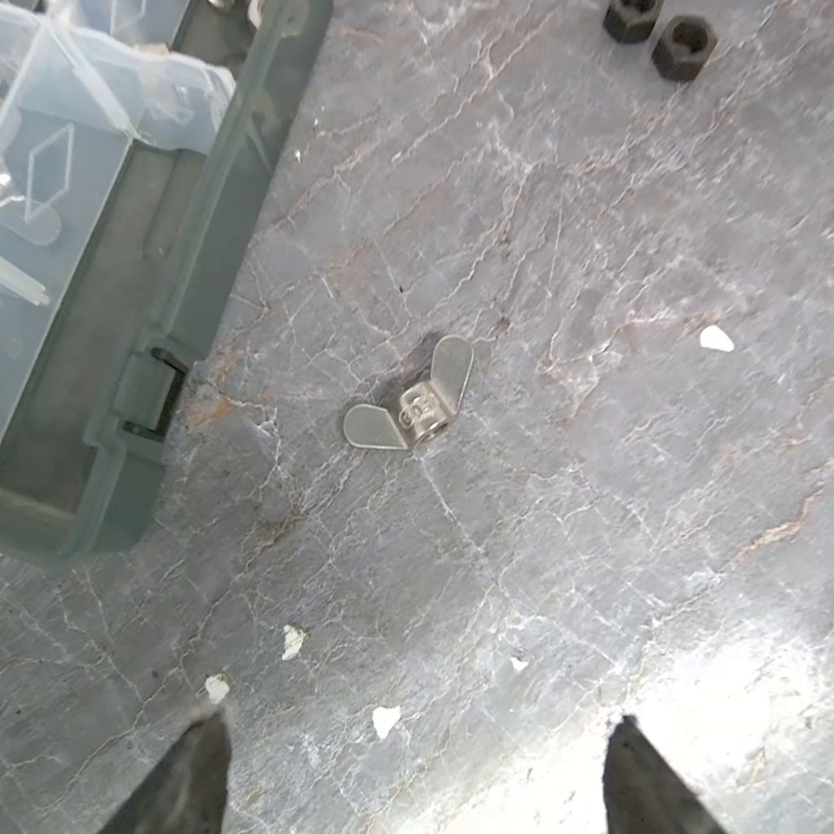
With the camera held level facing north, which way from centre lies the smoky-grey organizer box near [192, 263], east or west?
west

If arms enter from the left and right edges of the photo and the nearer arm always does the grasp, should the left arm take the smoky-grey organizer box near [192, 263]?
yes

